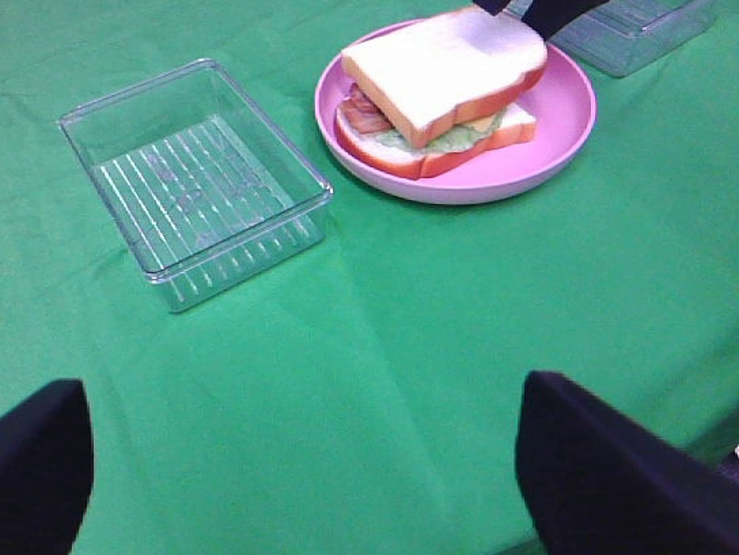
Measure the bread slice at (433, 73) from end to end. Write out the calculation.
Actual size ≈ 13.7 cm
Edges: (374, 102), (529, 29)
Apparent size = √((529 − 374)² + (102 − 29)²) = 171 px
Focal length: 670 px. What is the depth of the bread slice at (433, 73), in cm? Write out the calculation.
Distance from the camera = focal length × actual size / apparent size = 670 × 13.7 / 171 = 53.7 cm
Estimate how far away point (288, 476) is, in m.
0.36
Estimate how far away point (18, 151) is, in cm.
56.1
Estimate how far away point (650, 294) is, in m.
0.42
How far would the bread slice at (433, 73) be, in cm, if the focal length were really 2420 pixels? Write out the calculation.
Distance from the camera = focal length × actual size / apparent size = 2420 × 13.7 / 171 = 193.9 cm
